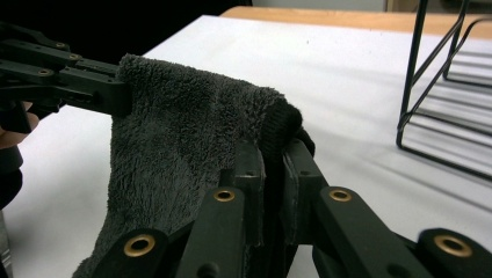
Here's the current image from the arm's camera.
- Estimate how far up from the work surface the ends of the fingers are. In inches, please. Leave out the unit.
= 4.3
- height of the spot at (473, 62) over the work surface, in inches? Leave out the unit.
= 0.0
